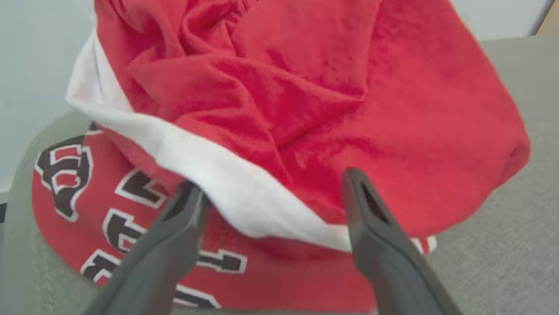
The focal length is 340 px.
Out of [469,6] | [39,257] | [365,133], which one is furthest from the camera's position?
[469,6]

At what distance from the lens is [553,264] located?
0.483ft

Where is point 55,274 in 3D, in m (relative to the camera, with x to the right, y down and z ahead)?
(-0.110, 0.057, 0.162)

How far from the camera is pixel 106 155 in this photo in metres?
0.140

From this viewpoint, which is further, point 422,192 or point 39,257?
point 39,257

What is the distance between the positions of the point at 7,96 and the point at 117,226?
44.9 centimetres

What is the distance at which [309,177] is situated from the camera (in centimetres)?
12.5

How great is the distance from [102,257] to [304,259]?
0.085 metres

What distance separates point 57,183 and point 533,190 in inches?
9.47

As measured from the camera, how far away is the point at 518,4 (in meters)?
0.881

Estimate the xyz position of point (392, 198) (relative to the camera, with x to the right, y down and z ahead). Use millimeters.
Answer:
(43, 15, 128)

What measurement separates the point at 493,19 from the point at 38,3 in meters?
1.000

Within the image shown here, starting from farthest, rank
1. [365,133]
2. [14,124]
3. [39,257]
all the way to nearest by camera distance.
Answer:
[14,124] → [39,257] → [365,133]

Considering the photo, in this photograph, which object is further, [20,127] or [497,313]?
[20,127]

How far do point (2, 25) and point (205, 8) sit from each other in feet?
1.363

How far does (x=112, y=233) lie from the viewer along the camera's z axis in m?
0.130

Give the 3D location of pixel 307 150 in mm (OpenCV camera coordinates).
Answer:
(11, -3, 127)

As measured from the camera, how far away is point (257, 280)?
128 mm

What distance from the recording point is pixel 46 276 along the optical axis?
0.535 ft

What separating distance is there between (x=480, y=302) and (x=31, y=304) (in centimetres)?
20.0

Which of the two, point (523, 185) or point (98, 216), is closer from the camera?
point (98, 216)

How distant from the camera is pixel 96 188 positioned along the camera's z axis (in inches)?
5.28

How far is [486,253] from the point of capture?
150 millimetres
